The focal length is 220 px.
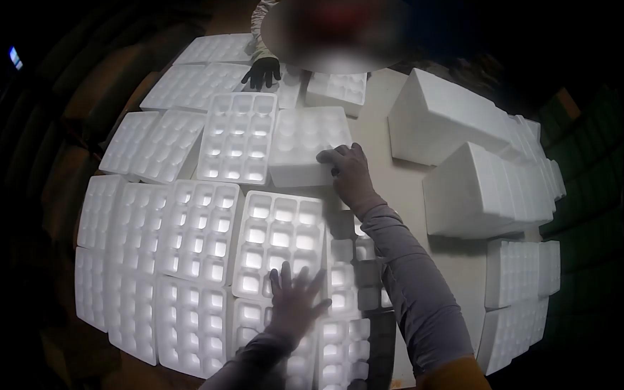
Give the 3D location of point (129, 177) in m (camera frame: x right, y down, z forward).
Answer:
(-0.528, -0.060, 0.465)

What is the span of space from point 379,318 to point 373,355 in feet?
0.314

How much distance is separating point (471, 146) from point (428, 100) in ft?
0.508

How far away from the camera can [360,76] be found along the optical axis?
0.663 meters

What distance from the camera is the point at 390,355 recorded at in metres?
0.386

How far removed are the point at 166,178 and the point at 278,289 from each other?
398mm

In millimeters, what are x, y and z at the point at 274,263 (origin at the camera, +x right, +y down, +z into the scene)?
(-89, 161, 491)

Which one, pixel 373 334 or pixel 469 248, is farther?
pixel 469 248

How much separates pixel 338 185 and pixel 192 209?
1.127 feet

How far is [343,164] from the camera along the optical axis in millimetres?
379

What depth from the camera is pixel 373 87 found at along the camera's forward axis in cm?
78.0

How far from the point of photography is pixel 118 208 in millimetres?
426

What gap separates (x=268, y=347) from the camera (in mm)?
292

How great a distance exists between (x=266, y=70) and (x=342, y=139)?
31.6cm

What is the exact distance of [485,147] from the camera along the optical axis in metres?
0.427

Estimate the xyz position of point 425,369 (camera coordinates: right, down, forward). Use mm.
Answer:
(147, 217, 178)

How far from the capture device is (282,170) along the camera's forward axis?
46.3 cm

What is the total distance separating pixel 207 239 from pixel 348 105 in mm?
560

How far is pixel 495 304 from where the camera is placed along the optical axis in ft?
1.495

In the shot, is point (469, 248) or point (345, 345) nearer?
point (345, 345)

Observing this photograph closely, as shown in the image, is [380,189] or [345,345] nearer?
[345,345]
